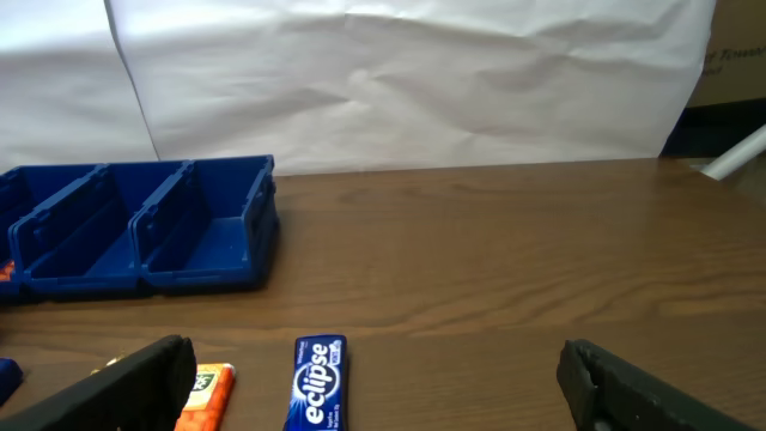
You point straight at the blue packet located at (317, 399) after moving 4.3 centimeters to the left and 14.7 centimeters down.
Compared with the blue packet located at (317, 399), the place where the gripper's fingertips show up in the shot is higher.
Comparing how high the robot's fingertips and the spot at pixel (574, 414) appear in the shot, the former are higher.
